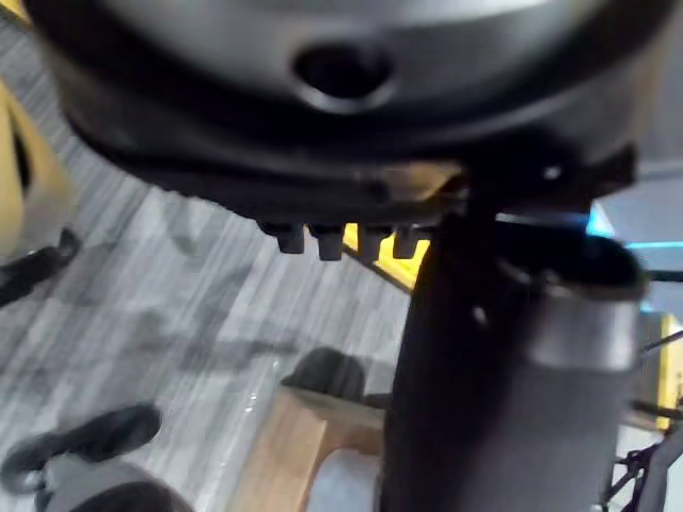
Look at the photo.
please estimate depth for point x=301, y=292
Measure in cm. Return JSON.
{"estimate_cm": 77.4}
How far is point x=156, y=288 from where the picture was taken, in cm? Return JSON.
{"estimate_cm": 58.8}
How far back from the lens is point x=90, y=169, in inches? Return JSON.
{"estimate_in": 20.7}
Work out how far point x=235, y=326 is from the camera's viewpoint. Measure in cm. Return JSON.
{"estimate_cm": 67.9}
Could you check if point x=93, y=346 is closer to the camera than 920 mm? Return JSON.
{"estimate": true}
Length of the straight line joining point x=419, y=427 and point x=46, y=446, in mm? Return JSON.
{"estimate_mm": 715}
